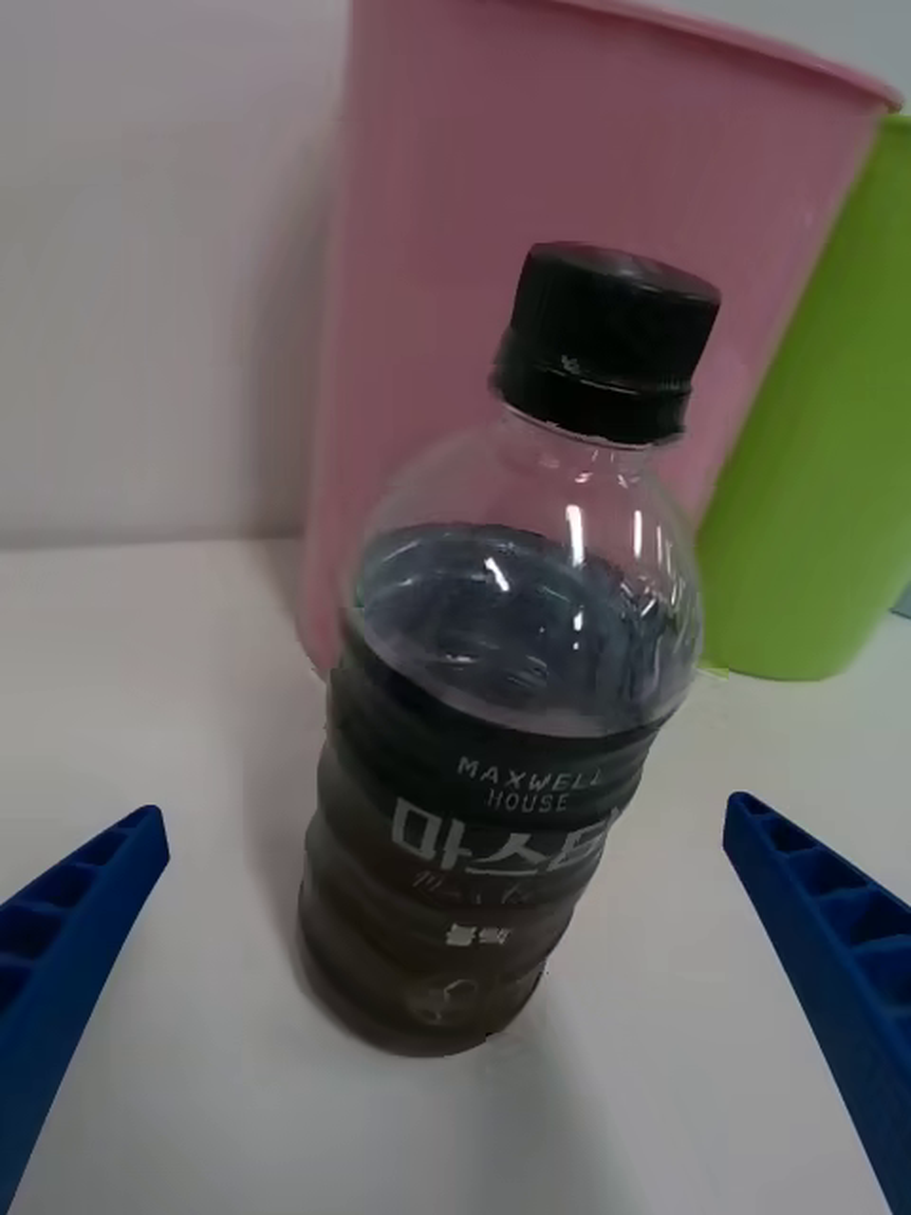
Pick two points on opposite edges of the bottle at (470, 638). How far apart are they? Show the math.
Physical span ≈ 6.1 cm
Edge pixels: (349, 601), (679, 703)
Span in pixels = √((679 - 349)² + (703 - 601)²) = 345 px
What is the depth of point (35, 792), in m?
0.23
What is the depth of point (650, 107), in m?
0.16
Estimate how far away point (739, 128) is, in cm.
16.4
